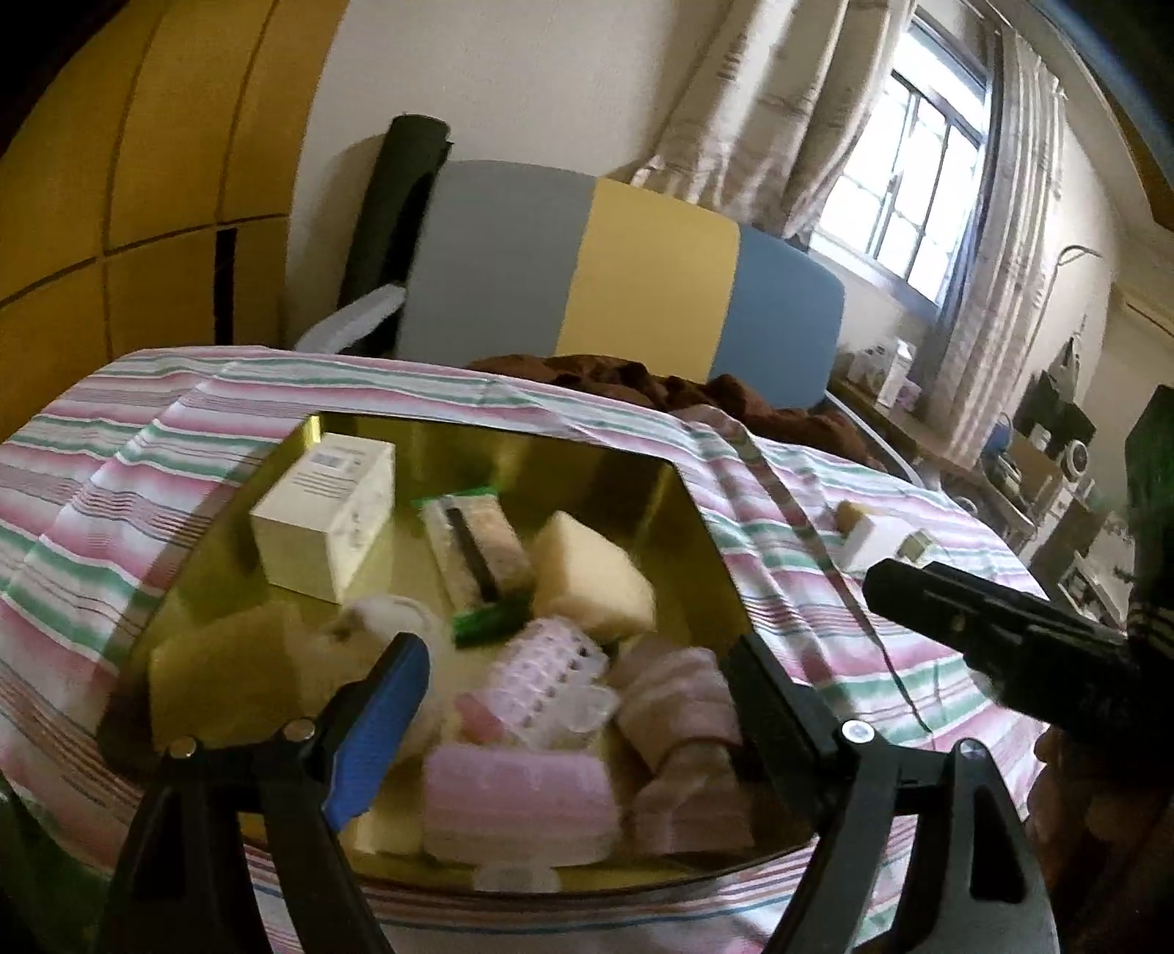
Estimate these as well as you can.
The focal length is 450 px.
Which horizontal direction in the frame leads the packet to the rolled towel at (679, 705)?
[A] right
[B] left
=> A
Compared to the box at (323, 514), which way vertically is the curler in the image, down or up?
[A] down
[B] up
=> A
Does the box at (323, 514) need to be pushed right or left to be horizontally centred in the photo?
[A] left
[B] right
=> B
If someone dragged the sponge to the tray at (602, 470), would that drag bring the object closer to the camera or farther from it?
[A] closer
[B] farther
=> B
Moving the packet toward the rolled towel at (679, 705): up or down, as seen in the picture?
[A] up
[B] down
=> B
When the tray at (602, 470) is moved to the box at (323, 514), does it go right or left in the photo?
[A] right
[B] left
=> B
